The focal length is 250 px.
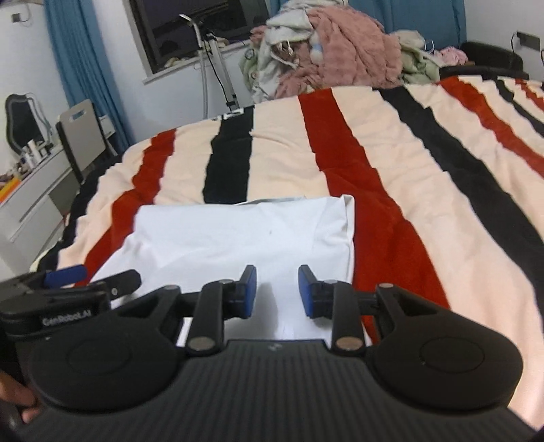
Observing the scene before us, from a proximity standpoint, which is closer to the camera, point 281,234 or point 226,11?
point 281,234

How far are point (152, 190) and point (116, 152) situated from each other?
161.0 centimetres

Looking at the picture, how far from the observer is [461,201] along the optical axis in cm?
27.2

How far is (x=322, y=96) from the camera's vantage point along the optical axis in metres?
0.586

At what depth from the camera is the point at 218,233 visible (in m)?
0.249

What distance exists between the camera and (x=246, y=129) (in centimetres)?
54.3

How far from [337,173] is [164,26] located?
1908mm

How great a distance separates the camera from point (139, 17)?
1298 mm

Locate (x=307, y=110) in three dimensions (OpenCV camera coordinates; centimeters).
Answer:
(7.2, -22.7, 55.1)

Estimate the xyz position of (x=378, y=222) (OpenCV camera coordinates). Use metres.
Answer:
(0.116, 0.016, 0.268)

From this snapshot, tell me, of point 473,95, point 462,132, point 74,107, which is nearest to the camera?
point 462,132

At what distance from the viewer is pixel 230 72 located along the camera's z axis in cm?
145.6

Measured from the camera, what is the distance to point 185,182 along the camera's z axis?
443 millimetres

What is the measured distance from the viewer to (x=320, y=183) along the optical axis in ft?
1.084

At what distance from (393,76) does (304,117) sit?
78.9 centimetres

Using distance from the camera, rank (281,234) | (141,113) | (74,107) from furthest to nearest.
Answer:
(141,113) > (74,107) > (281,234)

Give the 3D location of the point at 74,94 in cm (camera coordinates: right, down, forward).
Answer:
(-163.4, -92.4, 138.9)

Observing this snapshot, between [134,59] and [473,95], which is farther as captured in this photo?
[134,59]

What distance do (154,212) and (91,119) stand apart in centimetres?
138.6

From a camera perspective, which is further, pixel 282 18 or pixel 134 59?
pixel 134 59

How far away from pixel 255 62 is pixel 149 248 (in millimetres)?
1309

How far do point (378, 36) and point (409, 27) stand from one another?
2.259ft

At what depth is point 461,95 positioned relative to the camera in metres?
0.459
